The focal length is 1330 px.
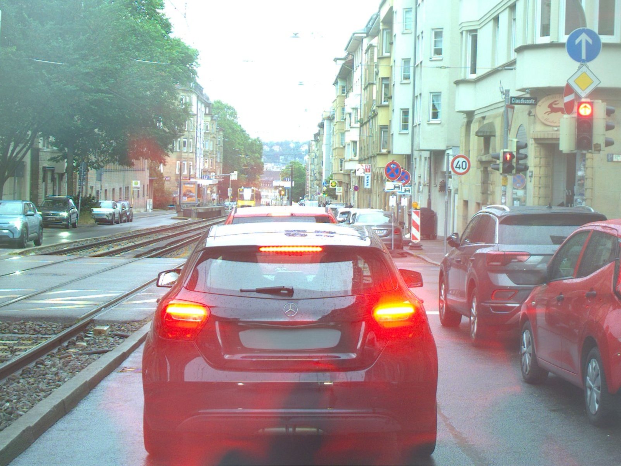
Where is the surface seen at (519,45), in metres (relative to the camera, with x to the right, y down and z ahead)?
(6.52, -5.79, 41.36)

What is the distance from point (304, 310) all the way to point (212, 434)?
87 centimetres

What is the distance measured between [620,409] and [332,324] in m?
2.59

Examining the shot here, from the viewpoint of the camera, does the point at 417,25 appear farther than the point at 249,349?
Yes

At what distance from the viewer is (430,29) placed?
198 ft

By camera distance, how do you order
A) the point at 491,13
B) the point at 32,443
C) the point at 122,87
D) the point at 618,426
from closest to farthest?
the point at 32,443
the point at 618,426
the point at 491,13
the point at 122,87

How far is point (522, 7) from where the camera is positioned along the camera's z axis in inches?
1625

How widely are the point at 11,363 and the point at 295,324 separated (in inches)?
272

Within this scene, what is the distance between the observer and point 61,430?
29.7 feet

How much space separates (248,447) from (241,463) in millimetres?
183

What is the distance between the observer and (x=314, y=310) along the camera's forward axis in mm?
7565

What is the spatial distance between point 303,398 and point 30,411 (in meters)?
2.82

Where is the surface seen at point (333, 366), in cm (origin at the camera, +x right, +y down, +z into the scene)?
(13, 75, 756)

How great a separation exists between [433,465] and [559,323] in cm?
320

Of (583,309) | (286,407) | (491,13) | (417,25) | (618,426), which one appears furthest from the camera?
(417,25)

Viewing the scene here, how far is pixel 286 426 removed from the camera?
295 inches

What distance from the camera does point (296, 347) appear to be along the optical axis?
7594 mm

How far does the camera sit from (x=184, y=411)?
754cm

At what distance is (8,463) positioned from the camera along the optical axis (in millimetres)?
7711

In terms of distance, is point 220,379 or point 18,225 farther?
point 18,225

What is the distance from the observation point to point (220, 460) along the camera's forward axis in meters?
7.96

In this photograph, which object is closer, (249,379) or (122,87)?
(249,379)

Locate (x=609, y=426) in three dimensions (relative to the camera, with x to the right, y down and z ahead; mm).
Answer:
(2058, 1324, 9157)
